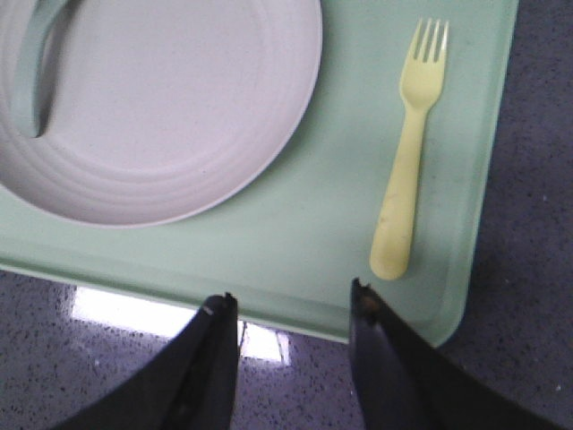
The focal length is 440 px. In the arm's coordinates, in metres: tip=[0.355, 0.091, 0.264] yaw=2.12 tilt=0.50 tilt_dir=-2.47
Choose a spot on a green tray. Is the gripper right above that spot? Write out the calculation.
Green tray: at (285, 245)
Where the gripper would land: (309, 290)
Offset right in the picture ~ -0.015 m
Offset up in the picture ~ 0.028 m
Picture right, in the arm's axes = (cos(yaw), sin(yaw)) = (cos(2.12), sin(2.12)) = (-0.522, 0.853)
Picture up, in the arm's axes = (-sin(yaw), cos(yaw)) = (-0.853, -0.522)
Move = offset right * picture right + offset up * picture up = -0.015 * (-0.522, 0.853) + 0.028 * (-0.853, -0.522) = (-0.016, -0.027) m
Target = tip + move = (0.355, 0.091) + (-0.016, -0.027) = (0.339, 0.064) m
Length of the move = sqrt((-0.016)**2 + (-0.027)**2) = 0.031 m
Lined up (within 0.02 m)? 0.031 >= 0.02, so no
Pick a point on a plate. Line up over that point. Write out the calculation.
Plate: at (174, 98)
Where the gripper would land: (309, 290)
Offset right in the picture ~ -0.083 m
Offset up in the picture ~ 0.123 m
Picture right, in the arm's axes = (cos(yaw), sin(yaw)) = (cos(2.12), sin(2.12)) = (-0.522, 0.853)
Picture up, in the arm's axes = (-sin(yaw), cos(yaw)) = (-0.853, -0.522)
Move = offset right * picture right + offset up * picture up = -0.083 * (-0.522, 0.853) + 0.123 * (-0.853, -0.522) = (-0.062, -0.135) m
Target = tip + move = (0.355, 0.091) + (-0.062, -0.135) = (0.293, -0.044) m
Length of the move = sqrt((-0.062)**2 + (-0.135)**2) = 0.149 m
Lined up before moving (within 0.02 m)? 0.149 >= 0.02, so no
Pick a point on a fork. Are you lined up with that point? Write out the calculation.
Fork: at (424, 64)
Where the gripper would land: (309, 290)
Offset right in the picture ~ 0.076 m
Offset up in the picture ~ 0.139 m
Picture right, in the arm's axes = (cos(yaw), sin(yaw)) = (cos(2.12), sin(2.12)) = (-0.522, 0.853)
Picture up, in the arm's axes = (-sin(yaw), cos(yaw)) = (-0.853, -0.522)
Move = offset right * picture right + offset up * picture up = 0.076 * (-0.522, 0.853) + 0.139 * (-0.853, -0.522) = (-0.158, -0.008) m
Target = tip + move = (0.355, 0.091) + (-0.158, -0.008) = (0.197, 0.083) m
Length of the move = sqrt((-0.158)**2 + (-0.008)**2) = 0.158 m
Lined up (within 0.02 m)? 0.158 >= 0.02, so no
